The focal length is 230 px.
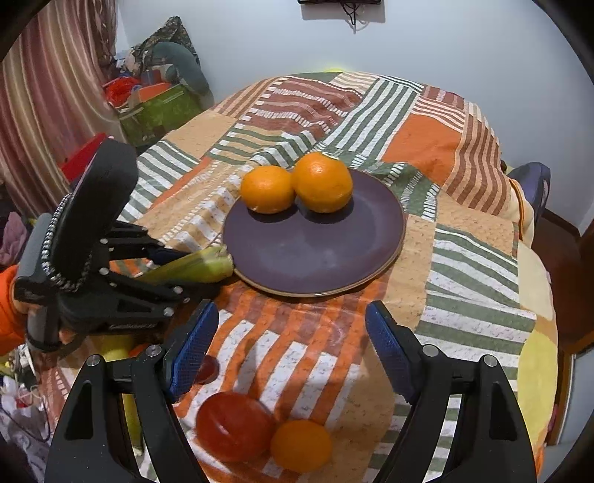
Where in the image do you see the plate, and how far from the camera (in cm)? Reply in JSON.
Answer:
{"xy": [316, 253], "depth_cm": 22.0}

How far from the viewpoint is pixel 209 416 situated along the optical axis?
0.103 meters

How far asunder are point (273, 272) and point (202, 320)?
0.385 ft

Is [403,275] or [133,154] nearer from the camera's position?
[133,154]

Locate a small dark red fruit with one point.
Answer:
(206, 368)

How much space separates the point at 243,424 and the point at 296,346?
7.4cm

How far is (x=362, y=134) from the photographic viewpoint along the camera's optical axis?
13.61 inches

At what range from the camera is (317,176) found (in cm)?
21.6

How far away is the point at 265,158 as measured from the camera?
0.304m

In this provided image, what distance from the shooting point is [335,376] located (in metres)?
0.140

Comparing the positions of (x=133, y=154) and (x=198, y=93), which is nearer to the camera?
(x=133, y=154)

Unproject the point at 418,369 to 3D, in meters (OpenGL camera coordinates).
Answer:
(0.045, -0.043, -0.062)

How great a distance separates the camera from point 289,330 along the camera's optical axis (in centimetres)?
17.1

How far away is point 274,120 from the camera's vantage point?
0.384 meters

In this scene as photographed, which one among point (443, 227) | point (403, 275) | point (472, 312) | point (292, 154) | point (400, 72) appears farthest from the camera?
point (400, 72)

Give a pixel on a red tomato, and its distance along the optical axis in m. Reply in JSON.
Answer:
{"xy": [234, 427], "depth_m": 0.097}

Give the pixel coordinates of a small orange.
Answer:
[301, 446]

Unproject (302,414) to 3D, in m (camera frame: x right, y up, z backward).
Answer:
(0.008, -0.110, -0.121)

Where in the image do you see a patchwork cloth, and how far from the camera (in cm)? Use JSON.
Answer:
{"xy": [464, 260], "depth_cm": 18.2}

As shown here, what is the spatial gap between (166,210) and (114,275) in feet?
0.654

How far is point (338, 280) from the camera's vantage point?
0.187m

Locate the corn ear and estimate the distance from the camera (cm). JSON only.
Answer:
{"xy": [197, 266], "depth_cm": 18.7}

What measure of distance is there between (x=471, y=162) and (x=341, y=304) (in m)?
0.343
